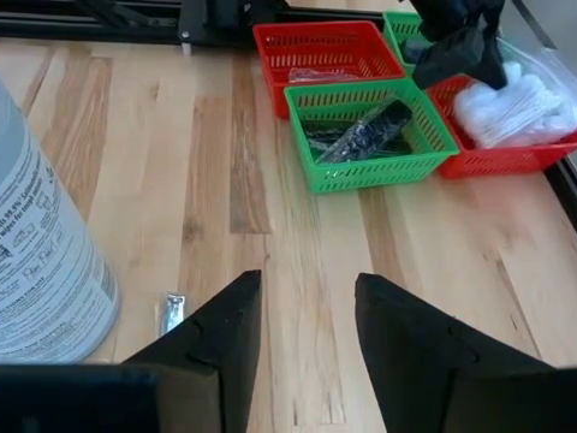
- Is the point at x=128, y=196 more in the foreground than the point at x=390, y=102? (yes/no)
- yes
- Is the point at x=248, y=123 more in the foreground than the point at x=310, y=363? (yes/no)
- no
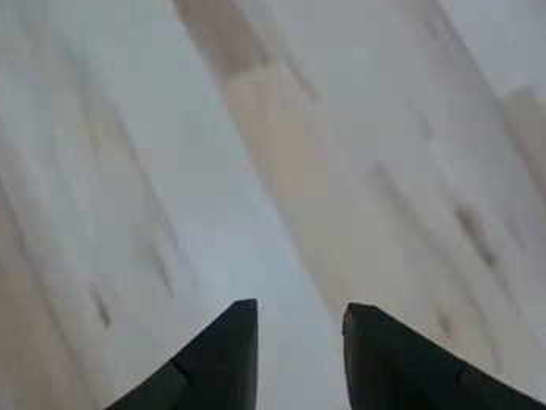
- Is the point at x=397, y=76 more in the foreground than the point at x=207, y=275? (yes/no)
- no
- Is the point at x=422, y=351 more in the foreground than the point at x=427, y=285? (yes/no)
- yes
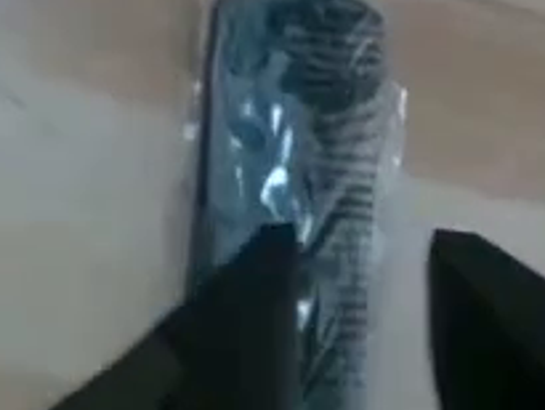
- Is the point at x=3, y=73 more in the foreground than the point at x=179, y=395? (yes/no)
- no
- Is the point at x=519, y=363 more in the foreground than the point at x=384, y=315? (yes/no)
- yes
